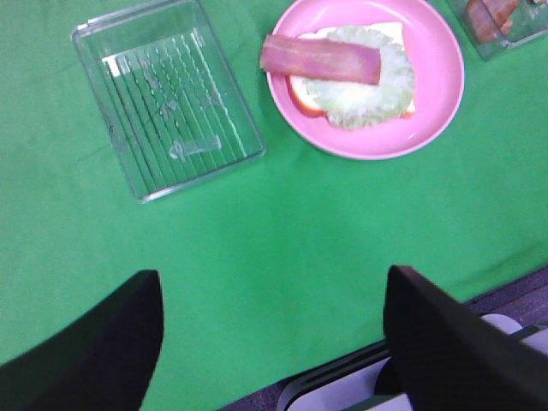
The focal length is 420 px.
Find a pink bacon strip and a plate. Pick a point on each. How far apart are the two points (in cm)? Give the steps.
Pink bacon strip: pixel (322, 59), depth ≈ 44.1 cm
Plate: pixel (432, 47), depth ≈ 47.5 cm
Difference across the image ≈ 12.9 cm
Depth difference = 47.5 - 44.1 = 3.4 cm
Straight-line distance = sqrt(difference across the image^2 + depth difference^2) = sqrt(12.9^2 + 3.4^2) = 13.3 cm
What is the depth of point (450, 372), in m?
0.083
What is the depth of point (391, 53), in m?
0.457
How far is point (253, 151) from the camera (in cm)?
45.0
